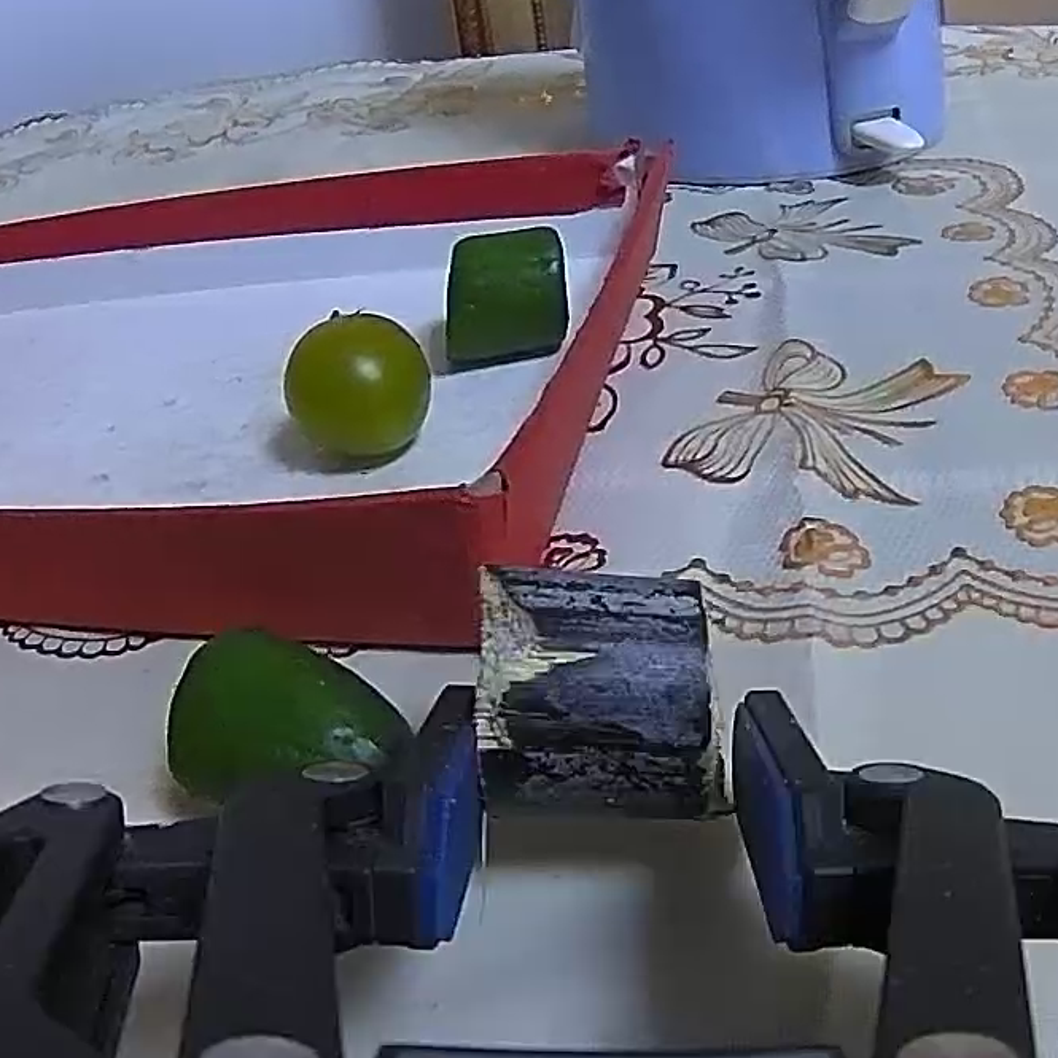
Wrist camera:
Q1. Before I do anything, I need to know how wide the green tomato near (353, 387) is.
A1. Just about 3.4 cm.

Q2. How far away does the green tomato near (353, 387) sit from the point where this was shot?
A2. The depth is 26.7 cm.

